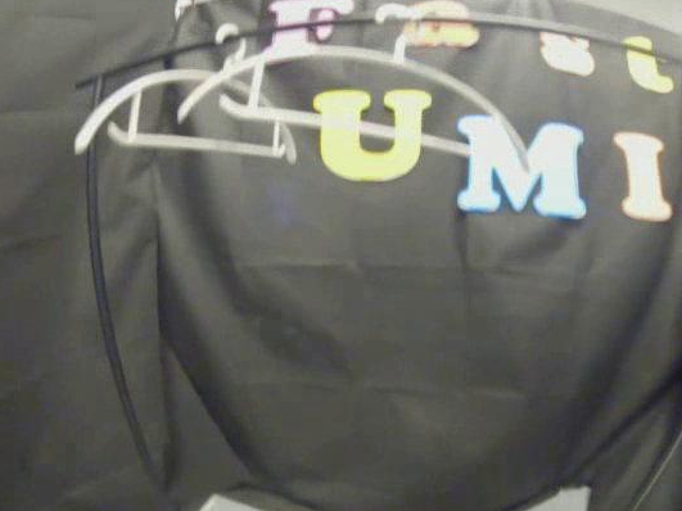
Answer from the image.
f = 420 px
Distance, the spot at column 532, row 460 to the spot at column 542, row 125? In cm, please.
~116.5 centimetres

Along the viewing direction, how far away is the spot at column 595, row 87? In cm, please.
~91.8 centimetres

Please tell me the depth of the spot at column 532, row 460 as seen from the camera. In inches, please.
~41.8 inches

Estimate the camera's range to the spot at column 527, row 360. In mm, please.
~1026 millimetres

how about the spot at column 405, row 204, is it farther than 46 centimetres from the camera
Yes

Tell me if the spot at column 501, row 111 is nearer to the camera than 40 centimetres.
No

